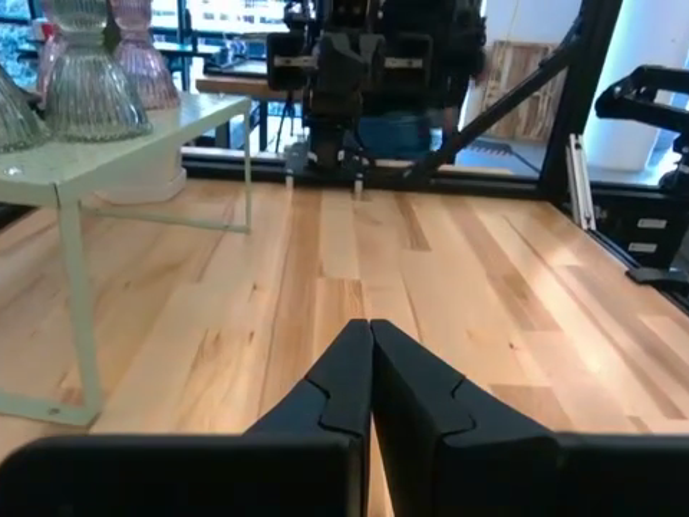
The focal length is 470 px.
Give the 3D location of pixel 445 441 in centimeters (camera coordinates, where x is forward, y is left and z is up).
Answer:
(5.8, -1.3, -2.3)

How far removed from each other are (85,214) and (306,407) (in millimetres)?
601

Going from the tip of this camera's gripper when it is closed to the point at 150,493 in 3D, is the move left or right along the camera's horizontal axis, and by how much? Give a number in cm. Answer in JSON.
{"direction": "left", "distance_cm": 2.2}

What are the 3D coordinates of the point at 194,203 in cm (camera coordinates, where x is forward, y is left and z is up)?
(63.7, 20.8, 7.6)

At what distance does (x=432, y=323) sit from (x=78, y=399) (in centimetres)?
28.5

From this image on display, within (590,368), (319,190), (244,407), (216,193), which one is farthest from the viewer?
(319,190)

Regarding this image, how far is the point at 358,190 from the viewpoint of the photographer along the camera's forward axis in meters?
0.728

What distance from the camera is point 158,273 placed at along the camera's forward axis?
457 millimetres

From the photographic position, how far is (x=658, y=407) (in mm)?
345

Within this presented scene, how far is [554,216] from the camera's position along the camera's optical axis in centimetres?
70.9

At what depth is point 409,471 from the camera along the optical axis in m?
0.073

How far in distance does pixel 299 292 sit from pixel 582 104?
539 mm

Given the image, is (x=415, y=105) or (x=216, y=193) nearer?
(x=415, y=105)

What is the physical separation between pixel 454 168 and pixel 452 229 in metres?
0.211

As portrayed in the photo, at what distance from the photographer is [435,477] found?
6.1cm

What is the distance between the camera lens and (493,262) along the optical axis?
548 mm

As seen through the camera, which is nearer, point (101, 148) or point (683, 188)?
point (101, 148)

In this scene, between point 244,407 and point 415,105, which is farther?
point 415,105

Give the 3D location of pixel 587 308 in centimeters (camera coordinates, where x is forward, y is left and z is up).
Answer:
(46.8, -24.2, -4.9)

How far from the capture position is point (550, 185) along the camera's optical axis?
2.481 ft

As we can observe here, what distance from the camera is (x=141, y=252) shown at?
495mm

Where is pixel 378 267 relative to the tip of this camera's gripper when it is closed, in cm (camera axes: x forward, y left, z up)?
(39.9, -3.0, 1.0)

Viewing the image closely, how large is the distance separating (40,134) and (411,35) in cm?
44.0

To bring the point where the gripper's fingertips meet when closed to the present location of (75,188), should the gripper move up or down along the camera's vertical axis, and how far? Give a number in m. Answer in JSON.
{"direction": "up", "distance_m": 0.056}

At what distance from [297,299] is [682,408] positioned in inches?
12.40

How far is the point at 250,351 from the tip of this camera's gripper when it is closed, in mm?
269

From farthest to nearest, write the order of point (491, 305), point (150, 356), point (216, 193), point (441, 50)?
1. point (216, 193)
2. point (441, 50)
3. point (491, 305)
4. point (150, 356)
